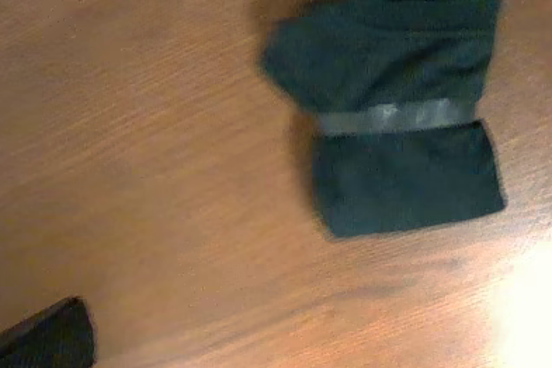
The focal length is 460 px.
Query: By how much, and which way, is the garment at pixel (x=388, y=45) off to the side of the gripper? (in centimeters) No need to be exact.
Result: 5 cm to the right.
Query: If the hand keeps moving straight where it points, how far until the fingertips are level with the garment? (in centimeters) No need to be exact.
Result: 20 cm.
Query: My hand camera: how far up or down to the garment from my aim? (in centimeters) No need to be exact.
Result: 2 cm up.
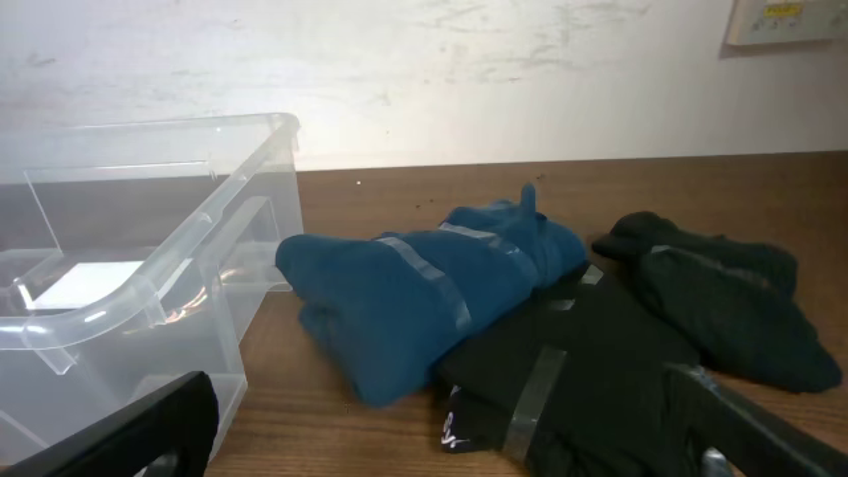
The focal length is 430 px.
Query: By how much, and which way, is the container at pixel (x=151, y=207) off to the side of the gripper? (in centimeters) No need to be exact.
Result: 26 cm to the left.
Query: If the hand keeps moving straight where it points, how far until the fingertips are level with the blue garment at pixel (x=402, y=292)? (in centimeters) No need to be exact.
Result: 15 cm.
